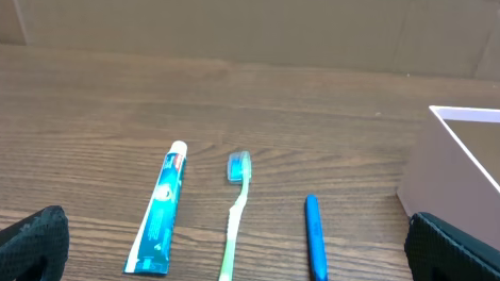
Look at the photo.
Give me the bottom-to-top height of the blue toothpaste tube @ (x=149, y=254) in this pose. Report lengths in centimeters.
2.0 cm
